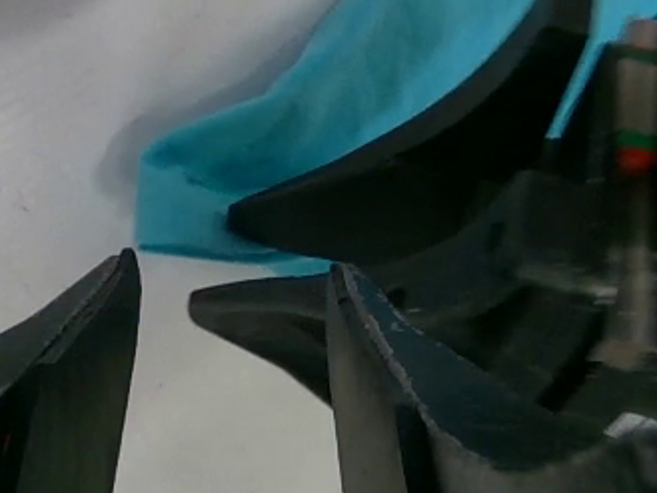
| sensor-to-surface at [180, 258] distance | 26.6 centimetres |
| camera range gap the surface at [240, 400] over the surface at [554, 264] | 18.2 centimetres |
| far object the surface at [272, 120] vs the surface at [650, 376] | the surface at [272, 120] |
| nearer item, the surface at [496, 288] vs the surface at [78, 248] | the surface at [496, 288] |
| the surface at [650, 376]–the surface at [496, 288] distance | 3.3 centimetres |
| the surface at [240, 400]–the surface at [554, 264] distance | 20.4 centimetres |
